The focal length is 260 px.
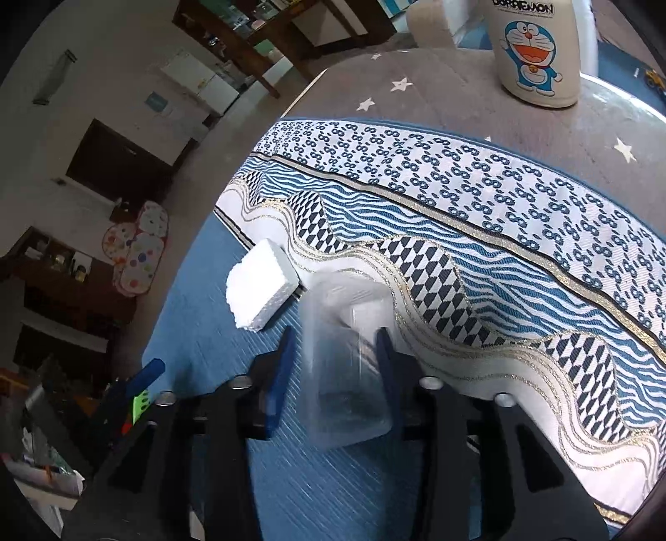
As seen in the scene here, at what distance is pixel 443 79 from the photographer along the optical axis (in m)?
0.220

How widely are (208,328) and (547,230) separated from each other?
341 mm

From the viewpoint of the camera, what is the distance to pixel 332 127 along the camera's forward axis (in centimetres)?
26.5

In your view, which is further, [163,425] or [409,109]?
[409,109]

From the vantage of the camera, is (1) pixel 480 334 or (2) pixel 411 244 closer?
(1) pixel 480 334

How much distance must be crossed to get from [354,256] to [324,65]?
9.072 feet

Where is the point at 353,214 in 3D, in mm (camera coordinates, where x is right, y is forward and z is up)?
(14, 205, 44)

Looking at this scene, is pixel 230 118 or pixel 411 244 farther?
pixel 230 118

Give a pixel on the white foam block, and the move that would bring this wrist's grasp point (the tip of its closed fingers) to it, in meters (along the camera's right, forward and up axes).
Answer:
(260, 289), offset (-0.062, 0.073, 0.020)

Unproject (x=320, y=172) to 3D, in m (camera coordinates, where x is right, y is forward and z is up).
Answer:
(-0.016, 0.258, 0.103)

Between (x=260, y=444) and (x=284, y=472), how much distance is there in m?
0.036

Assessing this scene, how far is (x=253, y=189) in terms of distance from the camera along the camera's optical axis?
12.85 inches

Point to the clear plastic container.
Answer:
(347, 357)

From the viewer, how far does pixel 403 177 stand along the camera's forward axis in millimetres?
190

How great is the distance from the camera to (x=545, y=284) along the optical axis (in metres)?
0.108

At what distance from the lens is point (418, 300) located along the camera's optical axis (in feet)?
0.499

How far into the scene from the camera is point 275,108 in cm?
213.9

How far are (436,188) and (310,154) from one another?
16.0 centimetres

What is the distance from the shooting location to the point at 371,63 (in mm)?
311

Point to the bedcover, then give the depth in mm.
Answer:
[478,232], 146 mm
